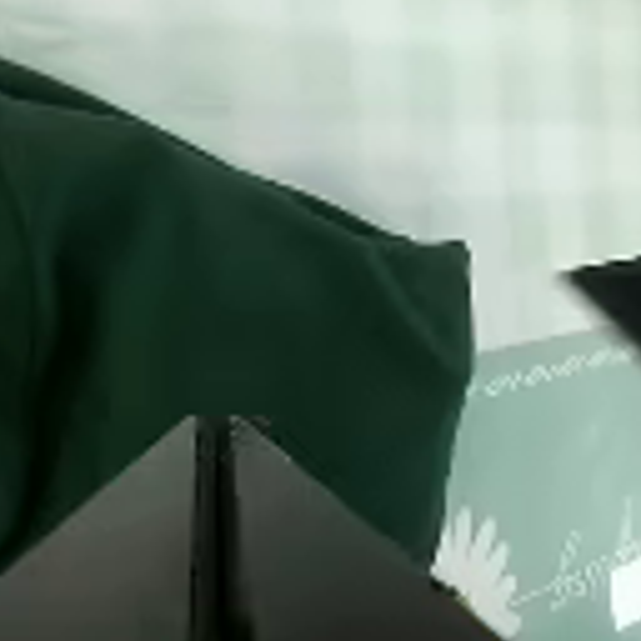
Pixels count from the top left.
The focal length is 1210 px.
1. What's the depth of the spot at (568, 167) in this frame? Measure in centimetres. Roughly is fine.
66 centimetres
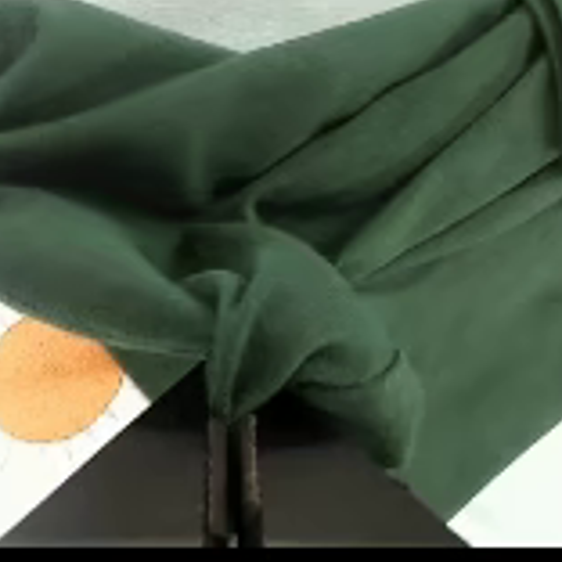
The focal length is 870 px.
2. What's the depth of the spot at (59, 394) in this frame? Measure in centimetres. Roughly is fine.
22 centimetres
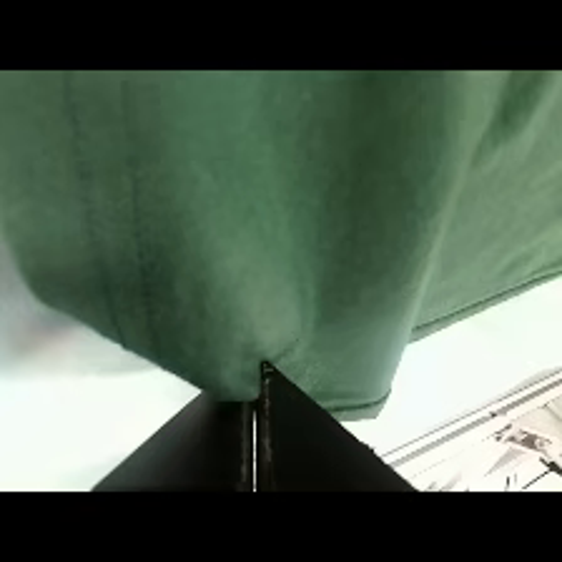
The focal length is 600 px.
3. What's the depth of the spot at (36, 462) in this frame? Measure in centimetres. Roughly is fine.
15 centimetres
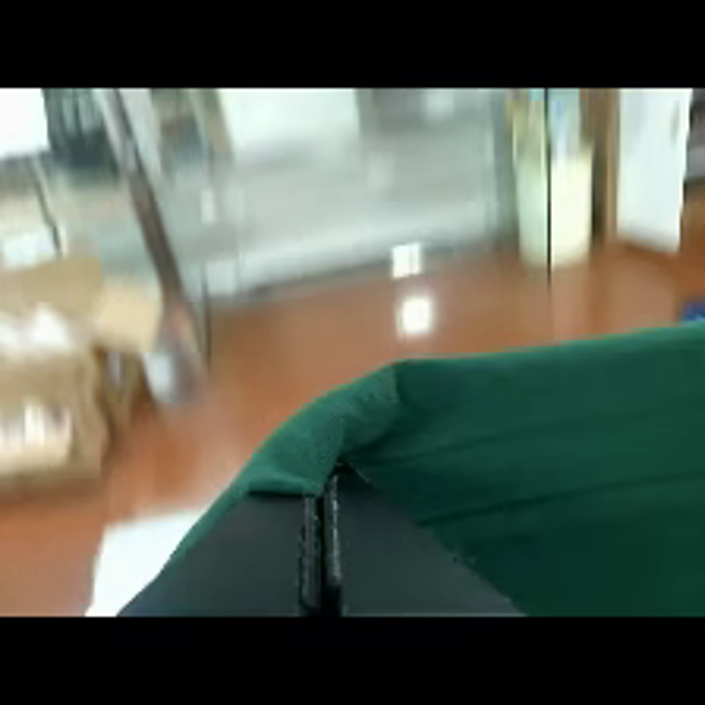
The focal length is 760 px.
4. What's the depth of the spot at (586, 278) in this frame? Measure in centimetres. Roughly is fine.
138 centimetres
